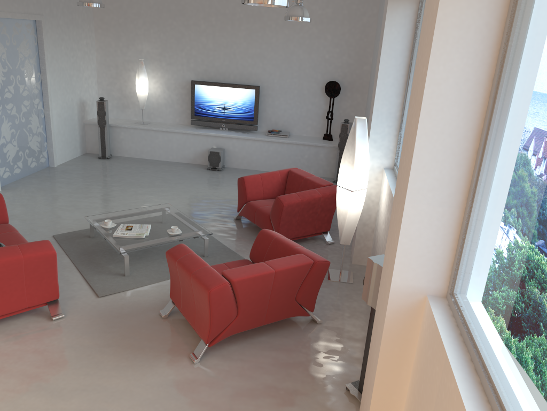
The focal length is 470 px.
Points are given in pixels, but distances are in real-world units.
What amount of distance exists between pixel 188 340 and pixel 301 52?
6.58 meters

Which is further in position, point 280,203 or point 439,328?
point 280,203

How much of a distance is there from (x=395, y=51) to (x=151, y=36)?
19.9 ft

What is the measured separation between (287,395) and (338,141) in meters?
6.48

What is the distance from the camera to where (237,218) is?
6.72 metres

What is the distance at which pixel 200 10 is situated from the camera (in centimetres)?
905

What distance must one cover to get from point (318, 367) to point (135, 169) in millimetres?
6052

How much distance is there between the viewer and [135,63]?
9.55 m

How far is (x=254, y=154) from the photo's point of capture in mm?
9205

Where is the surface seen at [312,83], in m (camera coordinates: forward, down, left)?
(9.21, -2.36, -0.75)

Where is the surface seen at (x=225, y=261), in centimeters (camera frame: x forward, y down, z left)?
(546, 64, 56)

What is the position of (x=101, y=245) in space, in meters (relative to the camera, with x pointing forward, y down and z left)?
(5.62, 0.48, 2.05)

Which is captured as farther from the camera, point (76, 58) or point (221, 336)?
point (76, 58)

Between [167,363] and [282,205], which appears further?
[282,205]

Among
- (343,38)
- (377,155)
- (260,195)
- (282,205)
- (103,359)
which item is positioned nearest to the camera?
(103,359)

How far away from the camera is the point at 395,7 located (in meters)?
4.70

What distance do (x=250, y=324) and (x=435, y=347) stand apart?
1910 millimetres

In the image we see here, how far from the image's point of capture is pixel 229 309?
3.70 metres

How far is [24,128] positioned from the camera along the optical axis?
777 cm

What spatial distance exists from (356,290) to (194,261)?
1.97 metres

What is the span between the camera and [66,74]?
8632 mm

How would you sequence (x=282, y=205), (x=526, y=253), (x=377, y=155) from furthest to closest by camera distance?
1. (x=282, y=205)
2. (x=377, y=155)
3. (x=526, y=253)

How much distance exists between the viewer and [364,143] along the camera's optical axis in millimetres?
4764
